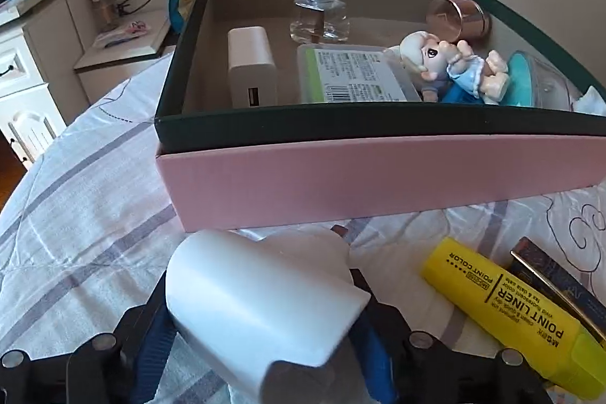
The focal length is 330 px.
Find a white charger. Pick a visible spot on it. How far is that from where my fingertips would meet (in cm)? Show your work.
Where the fingertips would meet: pixel (258, 278), depth ~ 13.1 cm
White charger: pixel (251, 68), depth ~ 14.5 cm
Ahead = object depth - fingertip depth = 14.5 - 13.1 = 1.4 cm
Right of the fingertips ~ -0.3 cm
Down from the fingertips ~ -9.3 cm
Total distance = sqrt(ahead**2 + right**2 + down**2) = sqrt(1.4**2 + (-0.3)**2 + (-9.3)**2) = 9.4 cm
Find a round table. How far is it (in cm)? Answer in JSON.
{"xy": [63, 215], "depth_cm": 14.1}
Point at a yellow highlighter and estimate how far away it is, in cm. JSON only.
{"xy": [522, 316], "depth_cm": 8.4}
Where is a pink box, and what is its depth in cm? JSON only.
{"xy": [394, 177], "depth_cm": 11.8}
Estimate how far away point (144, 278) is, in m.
0.121
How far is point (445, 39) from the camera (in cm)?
24.3
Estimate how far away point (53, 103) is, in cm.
80.0
